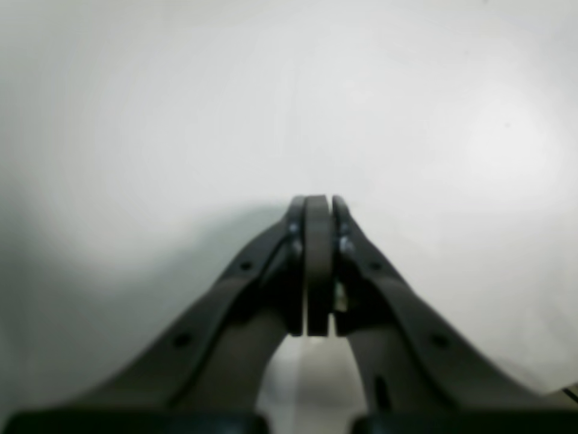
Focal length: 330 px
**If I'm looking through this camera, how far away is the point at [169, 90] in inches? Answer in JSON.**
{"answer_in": 5.2}

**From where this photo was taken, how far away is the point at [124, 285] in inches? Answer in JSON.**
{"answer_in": 5.8}

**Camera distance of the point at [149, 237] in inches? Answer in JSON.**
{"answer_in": 5.6}

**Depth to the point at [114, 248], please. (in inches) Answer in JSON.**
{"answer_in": 5.7}

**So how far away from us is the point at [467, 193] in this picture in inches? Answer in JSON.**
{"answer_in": 4.9}

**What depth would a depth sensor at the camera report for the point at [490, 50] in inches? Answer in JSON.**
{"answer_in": 4.6}

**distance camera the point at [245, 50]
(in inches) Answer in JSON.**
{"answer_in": 4.9}

